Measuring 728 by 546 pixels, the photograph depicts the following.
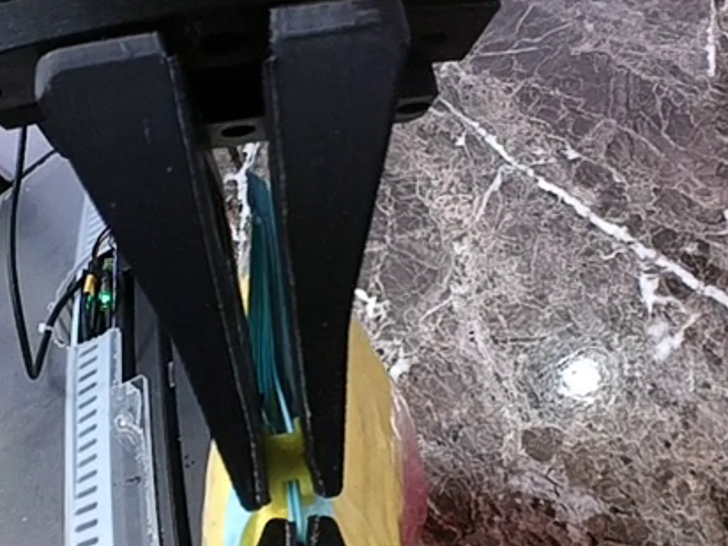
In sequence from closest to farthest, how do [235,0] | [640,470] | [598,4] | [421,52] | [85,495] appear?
[235,0]
[421,52]
[640,470]
[85,495]
[598,4]

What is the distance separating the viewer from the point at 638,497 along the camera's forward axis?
7.98 inches

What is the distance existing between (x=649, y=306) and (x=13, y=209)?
2.000 feet

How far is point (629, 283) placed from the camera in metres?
0.256

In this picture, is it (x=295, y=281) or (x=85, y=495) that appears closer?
(x=295, y=281)

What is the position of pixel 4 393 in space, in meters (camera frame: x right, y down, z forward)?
(-0.271, 0.096, 0.399)

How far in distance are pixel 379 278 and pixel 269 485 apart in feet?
0.740

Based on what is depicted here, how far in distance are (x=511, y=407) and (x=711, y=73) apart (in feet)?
0.741

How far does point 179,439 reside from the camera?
0.308 m

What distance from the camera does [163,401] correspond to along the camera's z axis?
12.90 inches

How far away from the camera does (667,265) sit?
0.252 m

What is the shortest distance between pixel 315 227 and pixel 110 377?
0.322m

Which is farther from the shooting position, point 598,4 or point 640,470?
point 598,4

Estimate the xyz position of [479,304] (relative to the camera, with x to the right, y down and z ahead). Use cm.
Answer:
(5.5, 1.5, 28.5)

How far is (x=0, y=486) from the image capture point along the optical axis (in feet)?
1.113

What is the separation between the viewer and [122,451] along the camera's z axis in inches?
12.46

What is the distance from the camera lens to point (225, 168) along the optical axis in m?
0.445

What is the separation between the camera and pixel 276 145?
79 mm

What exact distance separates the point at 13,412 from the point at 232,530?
36.3 centimetres

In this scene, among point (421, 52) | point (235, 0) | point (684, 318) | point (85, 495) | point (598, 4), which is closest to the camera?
point (235, 0)

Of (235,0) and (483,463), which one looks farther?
(483,463)

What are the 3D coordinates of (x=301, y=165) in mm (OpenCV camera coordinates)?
(-8, -14, 80)

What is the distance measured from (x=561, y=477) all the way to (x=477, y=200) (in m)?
0.158
